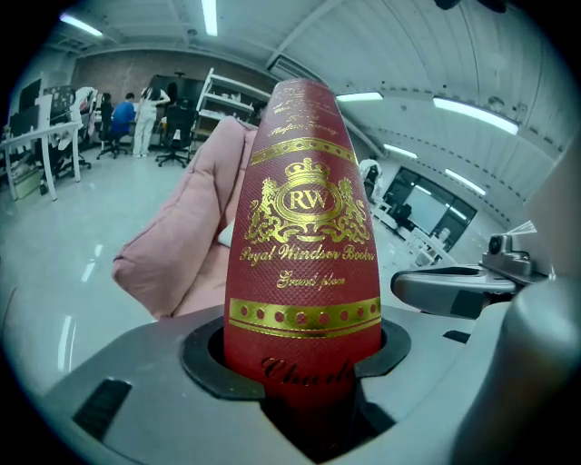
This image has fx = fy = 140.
[request] Check whether the distance from the camera to pixel (222, 203) is below 32 centimeters.
[reply] no
[request] Could you estimate how far pixel (309, 189) is from the camera? Roughly is fine.
[reply] Pixel (309, 189) is at a depth of 6 centimeters.
[request] How far away from the viewer does pixel (288, 236) sit? Roughly is fine.
[reply] The camera is separated from pixel (288, 236) by 6 centimeters.
[request] How far apart are pixel (358, 266) and pixel (222, 203) in real space, point to point? Roughly is fine.
[reply] From pixel (358, 266) to pixel (222, 203) it is 53 centimeters.
[request] Pixel (240, 139) vs pixel (211, 118): is the first one farther from the camera?
[reply] no
[request] Give me the depth of pixel (358, 266). Roughly is fine.
[reply] The depth of pixel (358, 266) is 6 centimeters.
[request] 3 centimeters: is pixel (300, 180) farther than that from the camera?
[reply] yes
[request] Distance between pixel (288, 236) and pixel (300, 180) please
Roughly is fine.
[reply] Straight-line distance, pixel (288, 236) to pixel (300, 180): 3 centimeters.
